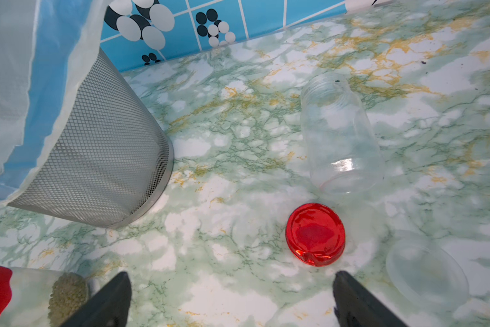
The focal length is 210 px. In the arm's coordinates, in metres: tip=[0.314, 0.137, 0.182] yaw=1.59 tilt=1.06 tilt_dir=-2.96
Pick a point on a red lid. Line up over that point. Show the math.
Red lid: at (314, 231)
Where the gripper would land: (274, 300)
Offset right in the image: about 0.053 m
Offset up in the image: about 0.062 m
Image right, in the arm's axes = (cos(yaw), sin(yaw)) = (cos(1.59), sin(1.59)) = (-0.019, 1.000)
Image up, in the arm's axes = (-sin(yaw), cos(yaw)) = (-1.000, -0.019)
Move = offset right * image right + offset up * image up = 0.053 * (-0.019, 1.000) + 0.062 * (-1.000, -0.019) = (-0.063, 0.052) m
Goal = tip + move = (0.314, 0.137) + (-0.063, 0.052) = (0.251, 0.189) m
Length of the move = sqrt((-0.063)^2 + 0.052^2) = 0.082 m
Lined up to begin with (within 0.02 m)? 0.082 >= 0.02, so no
